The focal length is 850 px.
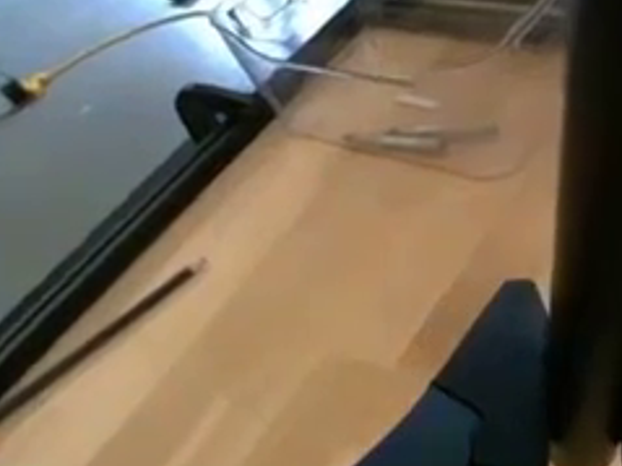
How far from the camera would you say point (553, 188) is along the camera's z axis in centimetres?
54.4

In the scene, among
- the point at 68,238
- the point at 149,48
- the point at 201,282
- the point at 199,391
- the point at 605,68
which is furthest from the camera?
the point at 149,48

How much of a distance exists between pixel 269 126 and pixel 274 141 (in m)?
0.026

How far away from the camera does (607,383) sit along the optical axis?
0.261 ft

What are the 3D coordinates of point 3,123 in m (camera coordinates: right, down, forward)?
(-0.933, -0.349, 2.922)

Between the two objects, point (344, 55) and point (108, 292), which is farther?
point (344, 55)

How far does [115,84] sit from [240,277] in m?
2.371

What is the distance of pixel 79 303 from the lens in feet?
2.070

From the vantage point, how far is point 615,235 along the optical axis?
59 millimetres

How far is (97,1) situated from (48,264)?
1.470 m

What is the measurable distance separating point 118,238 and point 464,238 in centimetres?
25.7

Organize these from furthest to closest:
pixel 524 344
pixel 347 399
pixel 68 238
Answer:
pixel 68 238 → pixel 347 399 → pixel 524 344

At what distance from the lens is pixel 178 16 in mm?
3080

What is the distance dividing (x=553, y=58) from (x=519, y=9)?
0.079 metres

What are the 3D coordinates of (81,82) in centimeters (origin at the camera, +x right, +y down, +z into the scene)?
(-71.3, -49.1, 294.0)

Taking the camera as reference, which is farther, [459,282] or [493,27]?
[493,27]

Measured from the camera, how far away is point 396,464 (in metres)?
0.064

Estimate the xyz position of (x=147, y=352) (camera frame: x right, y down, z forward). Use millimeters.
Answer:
(-99, 75, 578)

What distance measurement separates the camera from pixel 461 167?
1.942ft

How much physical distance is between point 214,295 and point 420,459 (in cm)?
53.6

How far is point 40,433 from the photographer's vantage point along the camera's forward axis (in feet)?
1.845

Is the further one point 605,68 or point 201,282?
point 201,282

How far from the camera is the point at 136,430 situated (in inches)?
21.00
